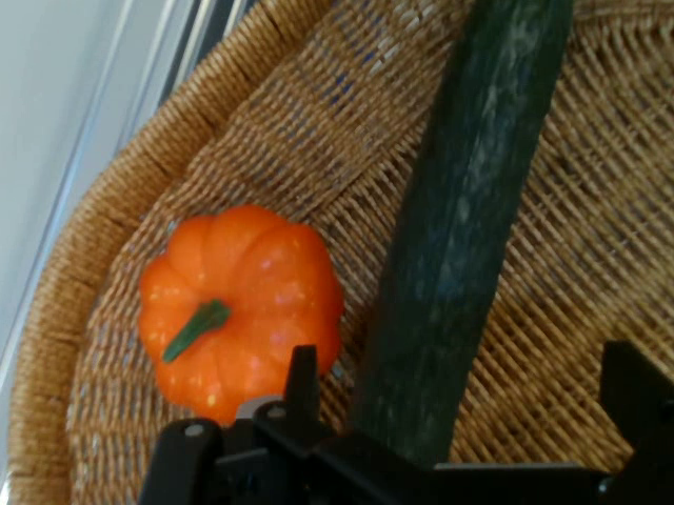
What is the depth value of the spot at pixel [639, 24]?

around 9.4 in

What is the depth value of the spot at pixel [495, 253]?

around 8.4 in

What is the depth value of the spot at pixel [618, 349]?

around 6.4 in

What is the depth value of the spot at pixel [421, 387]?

around 8.0 in

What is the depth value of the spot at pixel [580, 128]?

around 9.5 in

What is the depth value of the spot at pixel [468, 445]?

around 9.4 in

